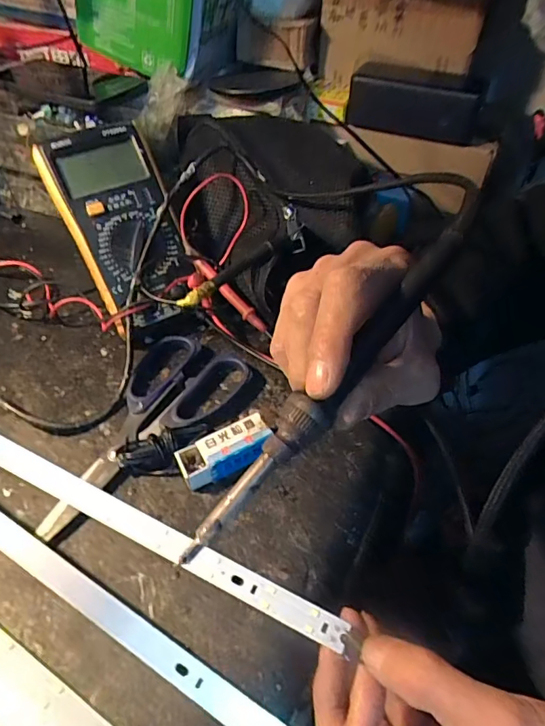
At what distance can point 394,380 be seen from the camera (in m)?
0.219

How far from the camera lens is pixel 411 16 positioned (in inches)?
18.01

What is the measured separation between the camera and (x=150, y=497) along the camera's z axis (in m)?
0.292

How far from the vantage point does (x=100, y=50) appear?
19.48 inches

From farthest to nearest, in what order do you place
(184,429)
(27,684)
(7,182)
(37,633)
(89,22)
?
(7,182), (89,22), (184,429), (37,633), (27,684)

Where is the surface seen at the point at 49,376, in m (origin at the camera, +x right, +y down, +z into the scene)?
(-0.173, 0.011, 0.365)

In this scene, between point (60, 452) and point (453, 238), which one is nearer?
point (453, 238)

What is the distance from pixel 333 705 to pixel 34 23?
75.1cm

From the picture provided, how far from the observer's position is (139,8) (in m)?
0.450

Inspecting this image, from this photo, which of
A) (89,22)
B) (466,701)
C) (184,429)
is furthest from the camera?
(89,22)

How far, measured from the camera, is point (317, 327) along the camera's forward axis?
196 millimetres

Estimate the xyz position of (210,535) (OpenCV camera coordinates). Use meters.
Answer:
(-0.025, 0.070, 0.190)

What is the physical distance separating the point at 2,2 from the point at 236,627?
75.7cm

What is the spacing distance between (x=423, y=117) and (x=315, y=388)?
1.283 feet

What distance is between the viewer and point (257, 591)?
25.1 centimetres

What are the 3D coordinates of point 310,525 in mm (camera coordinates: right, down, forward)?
(23, 96, 278)

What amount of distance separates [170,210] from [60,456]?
0.677ft

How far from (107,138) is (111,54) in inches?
7.34

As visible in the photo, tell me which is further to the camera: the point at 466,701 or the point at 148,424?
the point at 148,424

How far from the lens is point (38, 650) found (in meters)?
0.234

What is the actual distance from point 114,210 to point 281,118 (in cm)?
20.0

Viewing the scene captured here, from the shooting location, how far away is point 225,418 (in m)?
0.333

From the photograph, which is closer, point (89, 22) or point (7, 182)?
point (89, 22)
